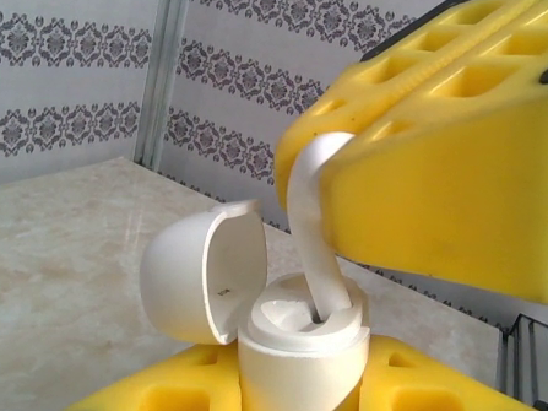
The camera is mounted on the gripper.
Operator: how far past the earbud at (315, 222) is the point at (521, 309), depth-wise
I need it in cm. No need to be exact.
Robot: 65 centimeters
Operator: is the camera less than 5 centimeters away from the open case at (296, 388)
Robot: No
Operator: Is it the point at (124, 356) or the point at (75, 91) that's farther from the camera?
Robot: The point at (75, 91)
